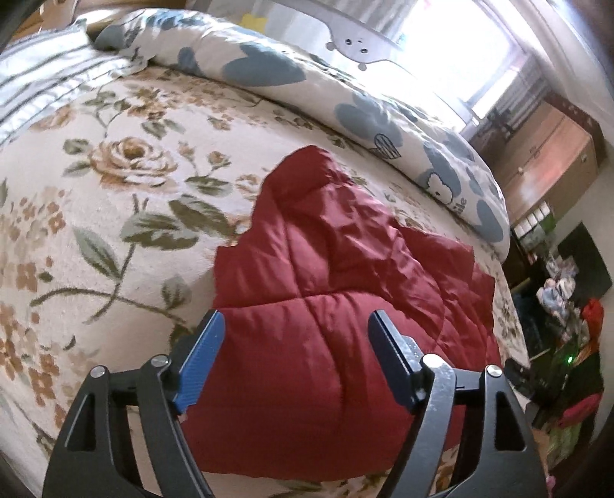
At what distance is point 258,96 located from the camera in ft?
1.81

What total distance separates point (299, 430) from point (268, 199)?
18.0 centimetres

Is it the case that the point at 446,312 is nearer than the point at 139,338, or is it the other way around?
the point at 139,338

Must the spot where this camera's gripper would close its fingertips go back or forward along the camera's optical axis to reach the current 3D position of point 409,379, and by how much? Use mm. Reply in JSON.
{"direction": "back", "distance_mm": 64}

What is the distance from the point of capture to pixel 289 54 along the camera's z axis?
0.53 meters

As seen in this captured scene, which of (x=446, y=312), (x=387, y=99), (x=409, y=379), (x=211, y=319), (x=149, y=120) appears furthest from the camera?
(x=387, y=99)

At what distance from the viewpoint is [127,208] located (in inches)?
8.59

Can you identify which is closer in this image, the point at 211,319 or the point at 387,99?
the point at 211,319

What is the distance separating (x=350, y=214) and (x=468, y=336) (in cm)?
18.9

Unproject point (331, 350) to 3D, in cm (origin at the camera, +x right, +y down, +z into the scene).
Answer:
(2.2, 6.1, 13.4)

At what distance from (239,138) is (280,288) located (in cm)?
35.0

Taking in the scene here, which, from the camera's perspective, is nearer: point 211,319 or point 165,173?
point 211,319

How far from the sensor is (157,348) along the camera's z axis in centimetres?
16.7

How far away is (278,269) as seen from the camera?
0.507ft

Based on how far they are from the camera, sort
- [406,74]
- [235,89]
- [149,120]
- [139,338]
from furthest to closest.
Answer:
1. [406,74]
2. [235,89]
3. [149,120]
4. [139,338]

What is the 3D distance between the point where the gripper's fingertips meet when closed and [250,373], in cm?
4.3

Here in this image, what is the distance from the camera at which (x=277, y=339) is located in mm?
127

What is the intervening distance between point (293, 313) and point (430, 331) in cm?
13.6

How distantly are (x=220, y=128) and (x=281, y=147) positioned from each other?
125mm

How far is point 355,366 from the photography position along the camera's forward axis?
13.1cm

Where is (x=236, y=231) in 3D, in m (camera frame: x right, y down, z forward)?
(-0.070, -0.024, 0.277)

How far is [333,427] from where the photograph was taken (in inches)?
4.27

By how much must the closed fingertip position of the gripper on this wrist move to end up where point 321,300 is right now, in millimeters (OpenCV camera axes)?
(18, -2, 24)

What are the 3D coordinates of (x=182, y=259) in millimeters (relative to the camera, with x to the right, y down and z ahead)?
(-117, 8, 225)

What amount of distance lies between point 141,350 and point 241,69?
2.176ft

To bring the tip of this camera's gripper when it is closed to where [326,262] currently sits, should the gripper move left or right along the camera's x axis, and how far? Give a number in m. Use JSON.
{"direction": "right", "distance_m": 0.024}

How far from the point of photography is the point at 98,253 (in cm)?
17.7
